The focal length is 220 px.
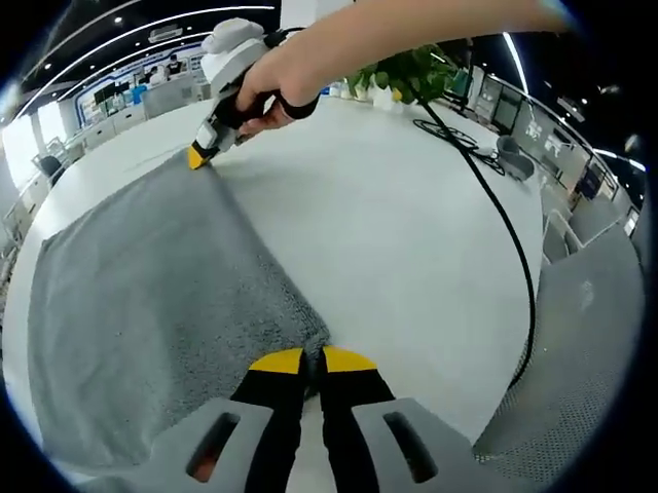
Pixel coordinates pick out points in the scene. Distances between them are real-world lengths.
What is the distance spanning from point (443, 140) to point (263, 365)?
634mm

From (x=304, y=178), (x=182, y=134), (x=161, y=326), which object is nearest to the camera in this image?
(x=161, y=326)

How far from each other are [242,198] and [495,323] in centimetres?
27.9

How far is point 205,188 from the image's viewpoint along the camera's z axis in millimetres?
210

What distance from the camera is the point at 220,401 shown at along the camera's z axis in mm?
57

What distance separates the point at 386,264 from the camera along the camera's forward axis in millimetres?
175

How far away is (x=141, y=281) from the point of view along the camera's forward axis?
128 mm

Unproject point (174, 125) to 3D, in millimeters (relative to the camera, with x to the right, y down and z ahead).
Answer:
(-426, -364, 449)

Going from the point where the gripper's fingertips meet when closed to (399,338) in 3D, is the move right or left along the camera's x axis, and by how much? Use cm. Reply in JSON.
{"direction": "right", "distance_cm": 5.6}

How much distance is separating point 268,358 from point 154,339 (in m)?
0.085

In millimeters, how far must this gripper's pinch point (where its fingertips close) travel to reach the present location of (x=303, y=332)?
9

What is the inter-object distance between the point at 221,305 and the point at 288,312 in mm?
44

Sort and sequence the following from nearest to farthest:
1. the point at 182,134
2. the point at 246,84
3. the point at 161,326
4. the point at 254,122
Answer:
the point at 161,326, the point at 246,84, the point at 254,122, the point at 182,134

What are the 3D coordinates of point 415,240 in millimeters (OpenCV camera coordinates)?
(92, -10, 197)

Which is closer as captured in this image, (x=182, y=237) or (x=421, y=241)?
(x=182, y=237)

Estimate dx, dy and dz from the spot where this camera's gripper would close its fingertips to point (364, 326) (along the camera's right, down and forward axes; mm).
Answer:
(32, 0, 15)

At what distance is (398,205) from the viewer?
0.231 metres

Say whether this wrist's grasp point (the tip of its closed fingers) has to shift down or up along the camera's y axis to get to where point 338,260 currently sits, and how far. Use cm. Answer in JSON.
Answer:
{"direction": "up", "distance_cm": 4.3}

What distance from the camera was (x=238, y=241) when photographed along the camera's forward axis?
0.167 meters

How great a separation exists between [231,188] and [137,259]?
0.132m

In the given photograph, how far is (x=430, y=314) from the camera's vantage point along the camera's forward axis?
146 millimetres

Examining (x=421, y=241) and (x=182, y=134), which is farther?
(x=182, y=134)

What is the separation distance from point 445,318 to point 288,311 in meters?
0.120

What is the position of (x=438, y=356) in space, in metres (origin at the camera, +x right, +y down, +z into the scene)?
(0.083, 0.075, 0.124)

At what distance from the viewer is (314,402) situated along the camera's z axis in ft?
0.337

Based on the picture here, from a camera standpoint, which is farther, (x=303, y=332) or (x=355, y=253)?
(x=355, y=253)

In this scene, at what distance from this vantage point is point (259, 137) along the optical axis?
341mm
